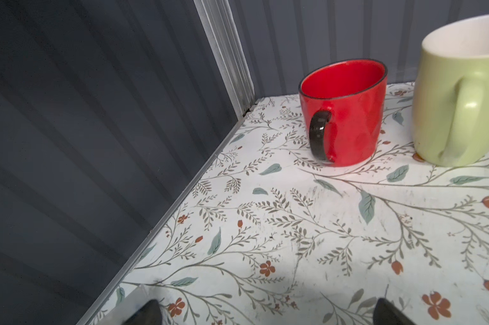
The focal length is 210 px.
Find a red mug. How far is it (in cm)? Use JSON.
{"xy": [344, 111], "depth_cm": 20.4}
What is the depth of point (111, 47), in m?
0.276
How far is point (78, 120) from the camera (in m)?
0.253
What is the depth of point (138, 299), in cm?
20.0
